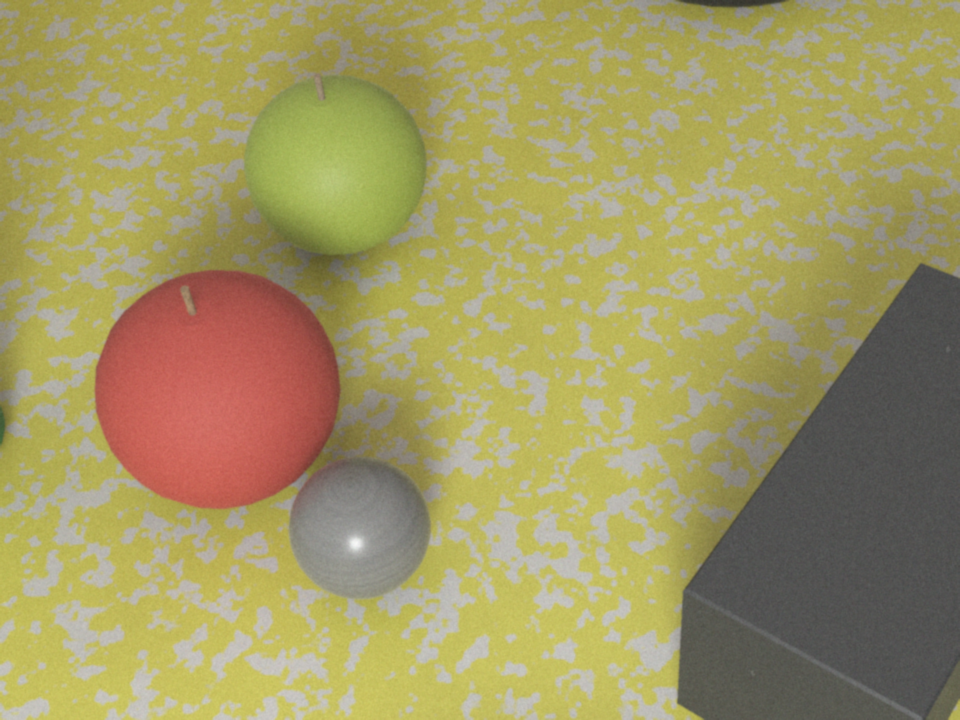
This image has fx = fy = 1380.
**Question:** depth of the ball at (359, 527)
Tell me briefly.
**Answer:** The distance from the camera to the ball at (359, 527) is 39.5cm.

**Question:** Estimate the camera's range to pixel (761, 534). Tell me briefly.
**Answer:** The estimated depth of pixel (761, 534) from the camera is 35.5cm.

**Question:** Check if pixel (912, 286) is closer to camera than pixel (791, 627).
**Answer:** No.

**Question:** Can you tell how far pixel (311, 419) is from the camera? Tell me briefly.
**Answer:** The camera sees pixel (311, 419) at a depth of 42.0cm.

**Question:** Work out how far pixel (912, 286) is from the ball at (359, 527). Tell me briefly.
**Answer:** Pixel (912, 286) and the ball at (359, 527) are 17.7cm apart.

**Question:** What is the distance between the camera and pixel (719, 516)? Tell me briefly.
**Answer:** The camera is separated from pixel (719, 516) by 43.3cm.

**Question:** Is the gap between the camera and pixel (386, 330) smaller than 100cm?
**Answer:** Yes.

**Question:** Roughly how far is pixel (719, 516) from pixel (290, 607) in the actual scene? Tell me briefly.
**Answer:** distance from pixel (719, 516) to pixel (290, 607) is roughly 13.7cm

